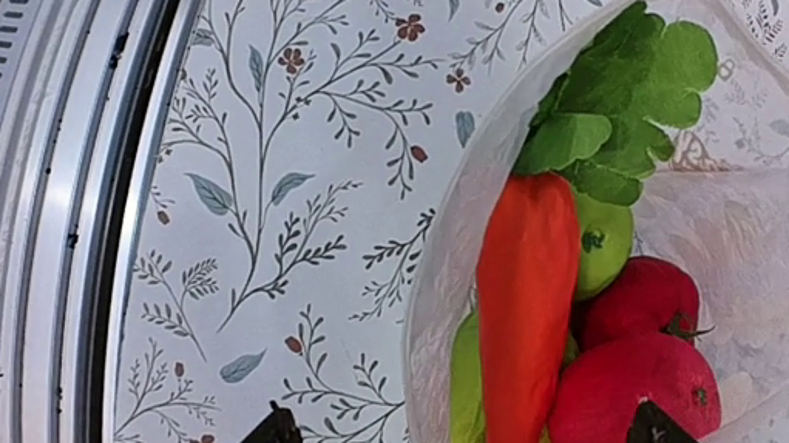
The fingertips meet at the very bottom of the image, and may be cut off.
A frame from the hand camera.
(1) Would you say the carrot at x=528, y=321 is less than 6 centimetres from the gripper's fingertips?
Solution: No
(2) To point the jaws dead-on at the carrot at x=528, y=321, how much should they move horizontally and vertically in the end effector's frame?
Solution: 2.6 centimetres to the right; 4.8 centimetres down
